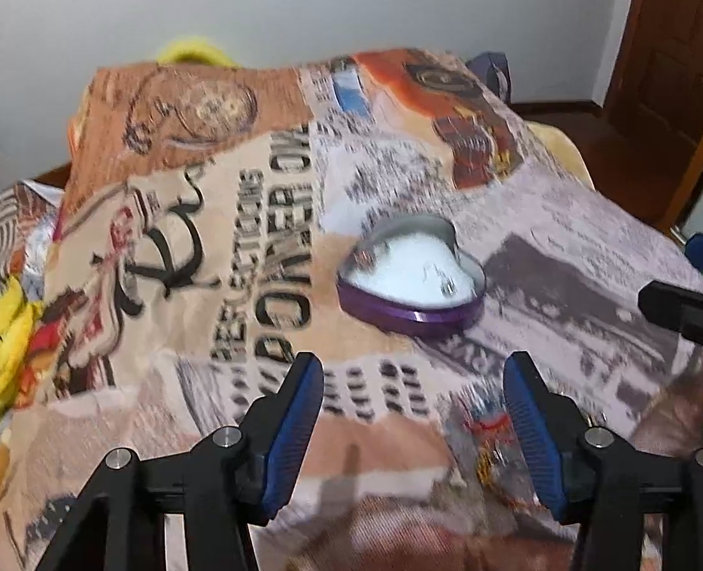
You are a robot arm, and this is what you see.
**how far the point at column 167, row 253 from the point at column 407, row 284
A: 11.5 inches
B: 7.4 inches**
B: 7.4 inches

**What depth does the camera see the point at column 167, row 253 at?
A: 11.3 inches
B: 6.2 inches**
A: 11.3 inches

**Which is the more faraway one, the point at column 188, row 245 or the point at column 422, row 118?
A: the point at column 188, row 245
B: the point at column 422, row 118**
B: the point at column 422, row 118

